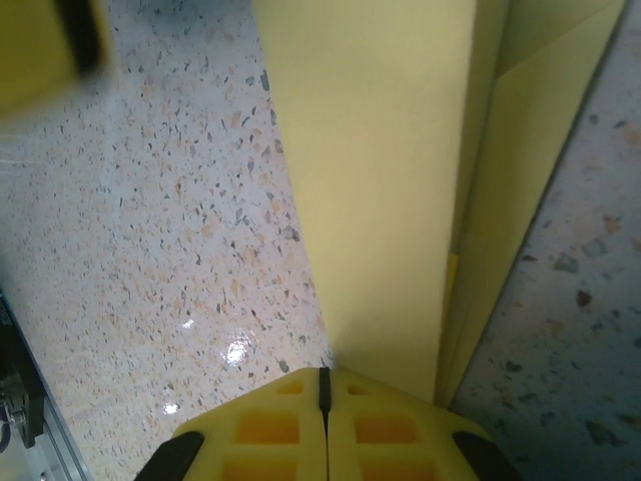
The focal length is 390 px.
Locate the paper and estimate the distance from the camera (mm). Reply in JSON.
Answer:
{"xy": [381, 180], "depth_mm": 77}

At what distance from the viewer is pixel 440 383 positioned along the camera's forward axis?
0.076m

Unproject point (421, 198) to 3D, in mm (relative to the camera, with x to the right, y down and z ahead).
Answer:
(18, -8, 72)

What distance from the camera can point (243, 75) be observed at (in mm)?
102

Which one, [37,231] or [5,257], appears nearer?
[37,231]

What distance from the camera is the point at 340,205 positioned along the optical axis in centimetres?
8.5

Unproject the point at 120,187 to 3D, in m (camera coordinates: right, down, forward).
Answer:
(-0.083, -0.023, 0.160)

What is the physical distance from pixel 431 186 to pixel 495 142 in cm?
1.3

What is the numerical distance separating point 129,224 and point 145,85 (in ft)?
0.182

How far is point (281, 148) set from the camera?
9.7 cm

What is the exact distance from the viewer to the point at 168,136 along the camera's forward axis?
5.14 inches

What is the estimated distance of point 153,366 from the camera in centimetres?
16.1

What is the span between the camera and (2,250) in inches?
12.95

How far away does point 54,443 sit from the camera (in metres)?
0.292

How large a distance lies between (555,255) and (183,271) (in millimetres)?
113

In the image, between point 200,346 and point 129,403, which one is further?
point 129,403

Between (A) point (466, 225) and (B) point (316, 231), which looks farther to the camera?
(B) point (316, 231)

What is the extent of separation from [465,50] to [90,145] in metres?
0.170
